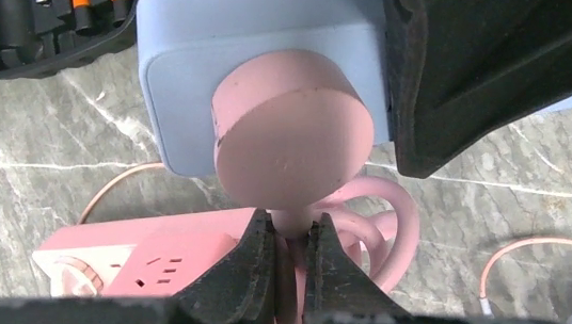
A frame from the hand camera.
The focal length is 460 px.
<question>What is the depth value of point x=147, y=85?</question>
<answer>about 10.1 centimetres</answer>
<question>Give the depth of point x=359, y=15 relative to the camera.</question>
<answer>about 10.3 centimetres</answer>
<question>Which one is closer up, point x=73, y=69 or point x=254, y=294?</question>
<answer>point x=254, y=294</answer>
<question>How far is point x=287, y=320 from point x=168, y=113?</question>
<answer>about 5.6 centimetres</answer>
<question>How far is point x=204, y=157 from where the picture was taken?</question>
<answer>about 11.6 centimetres</answer>
